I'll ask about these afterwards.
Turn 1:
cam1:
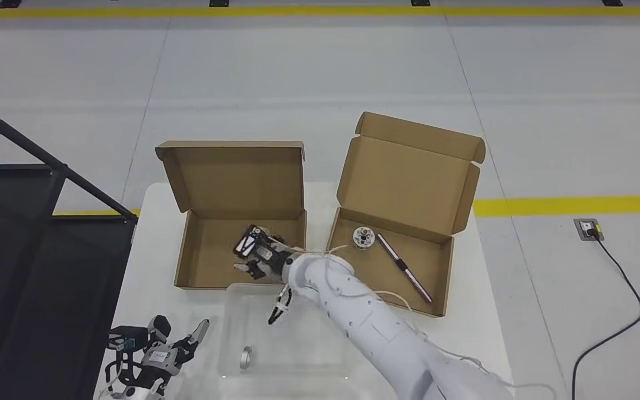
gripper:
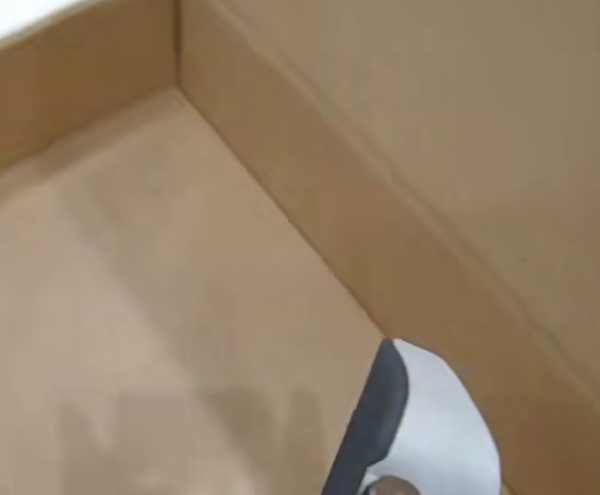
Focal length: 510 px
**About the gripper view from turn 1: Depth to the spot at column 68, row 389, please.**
approx. 20 cm

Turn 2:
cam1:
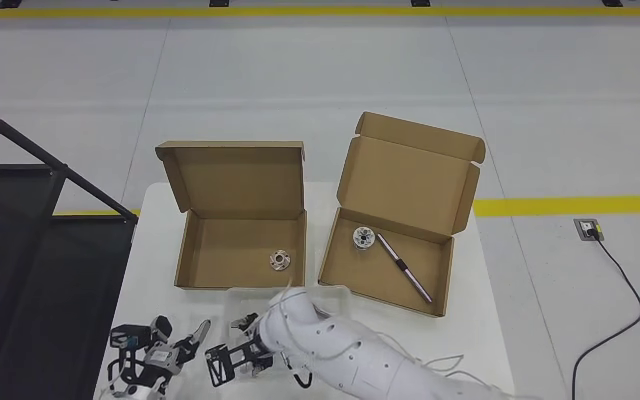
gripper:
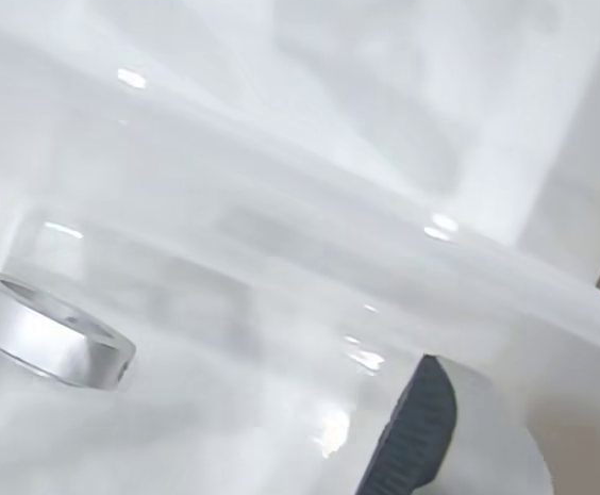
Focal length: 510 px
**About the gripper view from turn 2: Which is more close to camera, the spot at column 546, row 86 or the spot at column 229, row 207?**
the spot at column 229, row 207

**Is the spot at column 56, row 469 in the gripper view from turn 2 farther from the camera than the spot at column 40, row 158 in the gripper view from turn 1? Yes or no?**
no

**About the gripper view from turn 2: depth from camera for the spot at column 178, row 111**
approx. 16 cm

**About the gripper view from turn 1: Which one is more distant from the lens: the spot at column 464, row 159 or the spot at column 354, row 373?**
the spot at column 354, row 373

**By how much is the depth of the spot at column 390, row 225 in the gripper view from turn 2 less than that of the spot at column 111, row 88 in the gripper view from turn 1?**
8 cm

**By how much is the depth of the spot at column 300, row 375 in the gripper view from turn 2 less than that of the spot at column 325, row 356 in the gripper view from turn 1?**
5 cm

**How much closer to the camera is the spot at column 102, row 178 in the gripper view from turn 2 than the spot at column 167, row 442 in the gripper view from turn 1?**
4 cm

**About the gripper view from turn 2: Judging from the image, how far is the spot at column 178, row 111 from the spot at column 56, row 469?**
approx. 12 cm

